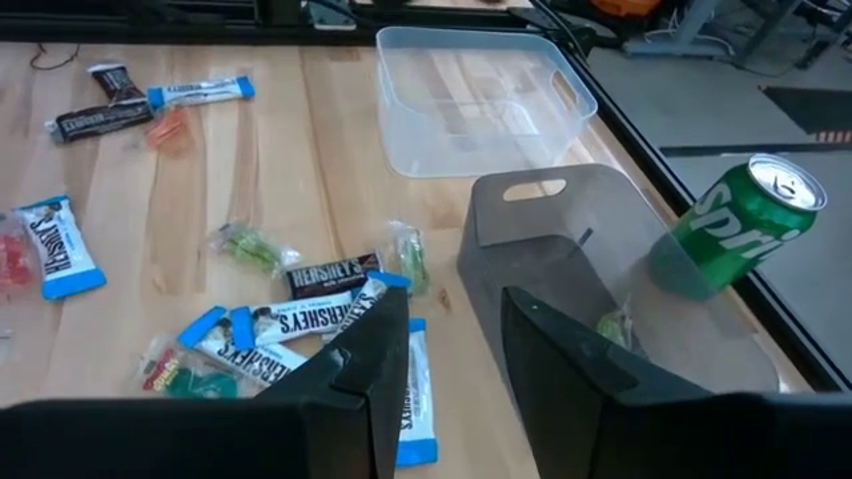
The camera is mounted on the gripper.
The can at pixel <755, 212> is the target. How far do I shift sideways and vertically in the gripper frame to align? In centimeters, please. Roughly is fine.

right: 22cm and down: 3cm

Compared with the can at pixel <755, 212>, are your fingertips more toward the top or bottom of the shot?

bottom

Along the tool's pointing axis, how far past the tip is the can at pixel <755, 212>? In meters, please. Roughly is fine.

0.19m

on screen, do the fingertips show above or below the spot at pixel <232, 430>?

above

